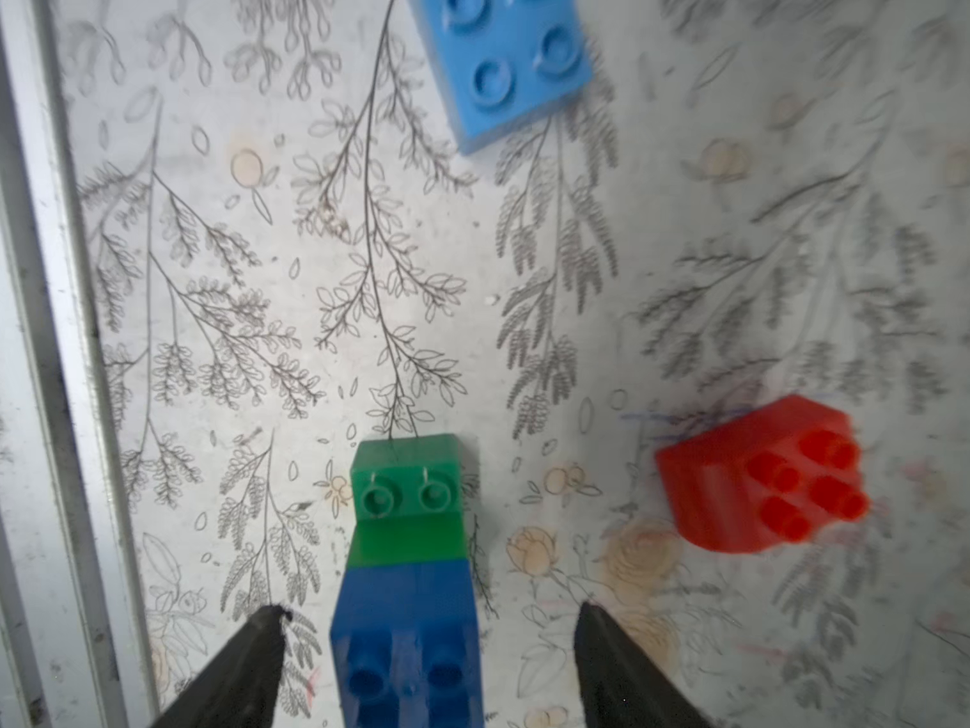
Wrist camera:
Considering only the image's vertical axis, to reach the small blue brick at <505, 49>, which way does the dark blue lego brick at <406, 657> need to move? Up
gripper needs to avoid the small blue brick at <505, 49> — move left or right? Left
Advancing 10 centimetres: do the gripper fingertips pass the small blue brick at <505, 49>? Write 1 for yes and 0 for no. 1
